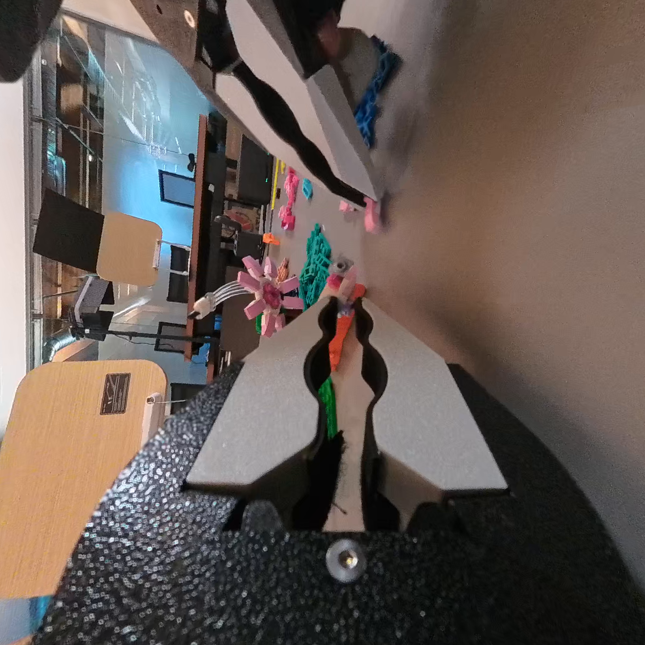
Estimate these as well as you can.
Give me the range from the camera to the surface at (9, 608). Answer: approximately 142.8 inches
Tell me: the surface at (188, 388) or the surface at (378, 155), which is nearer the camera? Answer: the surface at (378, 155)
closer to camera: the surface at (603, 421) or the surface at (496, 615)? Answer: the surface at (496, 615)
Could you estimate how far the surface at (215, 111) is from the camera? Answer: approximately 146.9 inches
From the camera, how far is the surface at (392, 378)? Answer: approximately 3.5 inches
